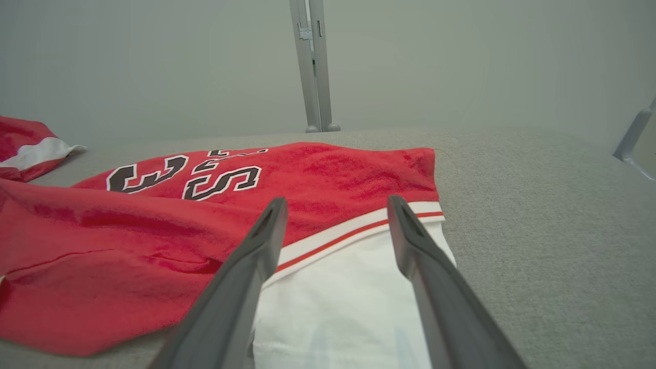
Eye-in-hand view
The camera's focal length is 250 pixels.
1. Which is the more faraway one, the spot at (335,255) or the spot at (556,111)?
the spot at (556,111)
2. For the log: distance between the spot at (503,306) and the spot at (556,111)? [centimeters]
82.8 cm
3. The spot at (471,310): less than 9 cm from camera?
yes
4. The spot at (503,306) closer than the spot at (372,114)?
yes
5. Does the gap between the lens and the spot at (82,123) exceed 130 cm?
no
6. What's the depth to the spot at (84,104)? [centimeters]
70.4 cm
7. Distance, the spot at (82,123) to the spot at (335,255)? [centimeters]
96.0 cm
